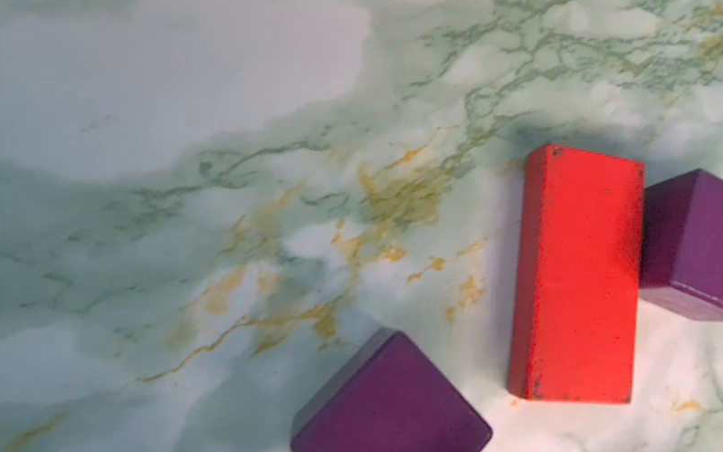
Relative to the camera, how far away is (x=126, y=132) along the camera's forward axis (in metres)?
0.16

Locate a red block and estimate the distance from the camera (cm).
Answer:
(575, 275), 14.5 cm

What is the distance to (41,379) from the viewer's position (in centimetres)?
14.9

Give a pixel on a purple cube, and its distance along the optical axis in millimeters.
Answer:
(707, 245), 135 millimeters

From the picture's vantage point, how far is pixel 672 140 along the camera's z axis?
0.17 metres

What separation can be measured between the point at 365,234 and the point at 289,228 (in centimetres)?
1.8

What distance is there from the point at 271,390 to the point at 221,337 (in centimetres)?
1.6

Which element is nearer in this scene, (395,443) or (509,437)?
(395,443)

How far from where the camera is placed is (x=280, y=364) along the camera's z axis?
152mm

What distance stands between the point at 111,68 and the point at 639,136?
0.13m

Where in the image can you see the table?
[104,127]

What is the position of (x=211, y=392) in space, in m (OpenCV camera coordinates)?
(-0.031, 0.036, 0.151)

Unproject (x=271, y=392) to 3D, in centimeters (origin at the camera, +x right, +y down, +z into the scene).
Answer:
(-1.9, 3.7, 15.1)

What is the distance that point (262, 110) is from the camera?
0.16 metres

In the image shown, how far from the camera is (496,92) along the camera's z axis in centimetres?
16.5

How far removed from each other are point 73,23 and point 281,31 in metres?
0.04

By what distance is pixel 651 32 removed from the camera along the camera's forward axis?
0.17 metres

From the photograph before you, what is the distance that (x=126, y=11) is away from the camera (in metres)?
0.16

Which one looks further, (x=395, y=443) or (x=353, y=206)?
(x=353, y=206)

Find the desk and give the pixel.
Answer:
(161,79)
